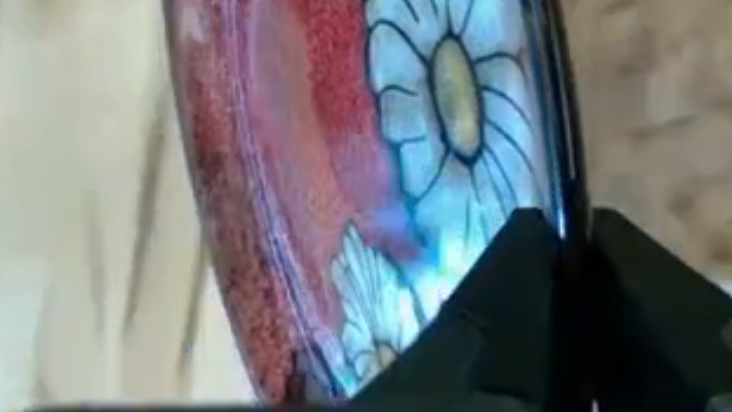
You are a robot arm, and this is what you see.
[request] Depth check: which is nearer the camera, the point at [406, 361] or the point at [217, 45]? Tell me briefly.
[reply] Looks like the point at [406, 361].
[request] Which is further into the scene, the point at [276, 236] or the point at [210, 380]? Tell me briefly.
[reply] I'd go with the point at [210, 380].
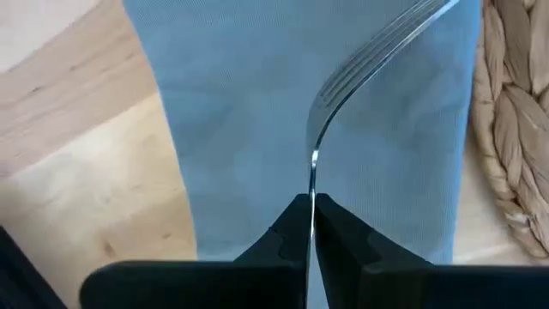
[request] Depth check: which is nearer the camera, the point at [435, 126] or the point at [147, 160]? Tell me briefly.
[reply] Looks like the point at [435, 126].
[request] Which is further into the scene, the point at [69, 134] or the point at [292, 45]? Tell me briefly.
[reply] I'd go with the point at [69, 134].
